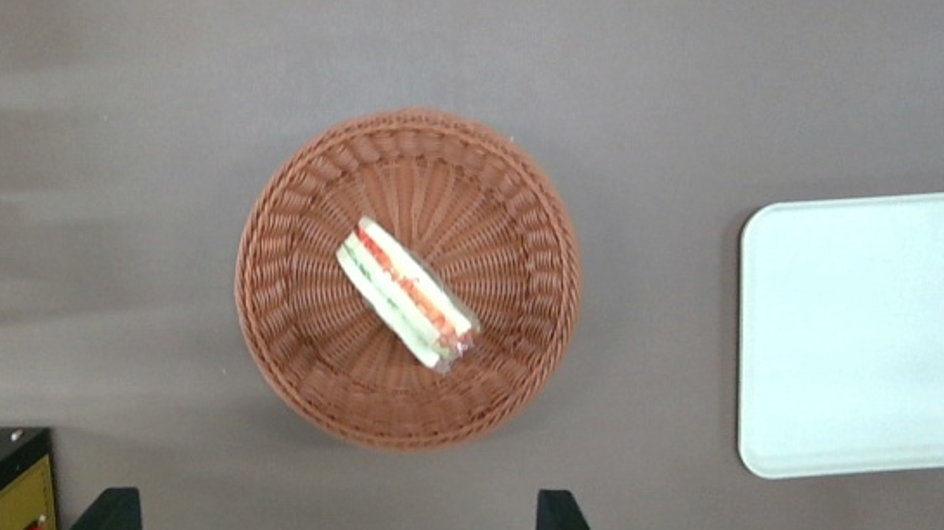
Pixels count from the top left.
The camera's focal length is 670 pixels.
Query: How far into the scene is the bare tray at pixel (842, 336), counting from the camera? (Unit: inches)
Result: 25 inches
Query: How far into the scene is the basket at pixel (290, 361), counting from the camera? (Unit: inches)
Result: 24 inches
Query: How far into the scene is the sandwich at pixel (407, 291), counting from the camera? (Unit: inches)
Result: 21 inches
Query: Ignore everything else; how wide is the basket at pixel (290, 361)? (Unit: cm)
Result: 29 centimeters
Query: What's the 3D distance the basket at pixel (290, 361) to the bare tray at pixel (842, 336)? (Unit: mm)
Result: 523 millimeters
